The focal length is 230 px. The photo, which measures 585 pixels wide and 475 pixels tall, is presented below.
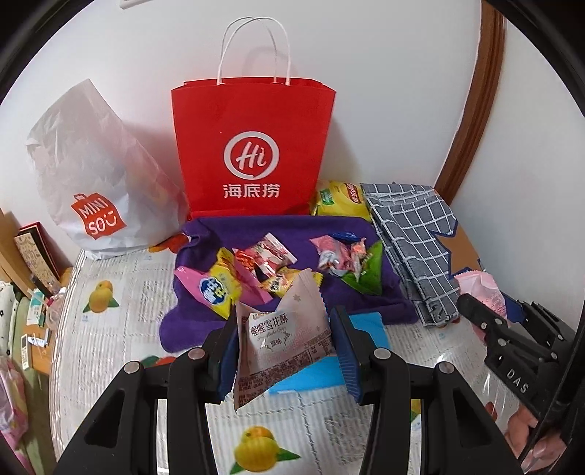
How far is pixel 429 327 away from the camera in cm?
32.6

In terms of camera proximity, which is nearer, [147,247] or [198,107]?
[198,107]

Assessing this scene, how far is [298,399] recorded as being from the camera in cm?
24.3

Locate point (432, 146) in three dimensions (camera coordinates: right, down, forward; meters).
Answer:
(0.393, -0.295, 0.471)

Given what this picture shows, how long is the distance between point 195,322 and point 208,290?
45 mm

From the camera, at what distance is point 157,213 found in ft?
1.092

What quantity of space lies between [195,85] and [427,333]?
0.577 m

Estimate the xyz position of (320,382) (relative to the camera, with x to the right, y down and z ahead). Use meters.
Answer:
(0.034, 0.138, 0.212)

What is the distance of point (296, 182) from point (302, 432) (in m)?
0.372

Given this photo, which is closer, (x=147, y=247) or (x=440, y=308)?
(x=440, y=308)

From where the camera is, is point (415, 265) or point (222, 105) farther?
point (415, 265)

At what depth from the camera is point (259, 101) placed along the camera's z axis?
0.820 feet

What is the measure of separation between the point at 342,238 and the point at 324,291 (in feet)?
0.325

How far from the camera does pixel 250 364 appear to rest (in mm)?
90

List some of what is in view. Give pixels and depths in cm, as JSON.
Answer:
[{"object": "pale snack pack", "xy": [282, 344], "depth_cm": 9.7}]

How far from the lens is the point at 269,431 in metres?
0.210

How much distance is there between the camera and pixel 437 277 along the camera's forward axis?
366 mm

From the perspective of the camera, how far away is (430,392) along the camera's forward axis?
5.7cm
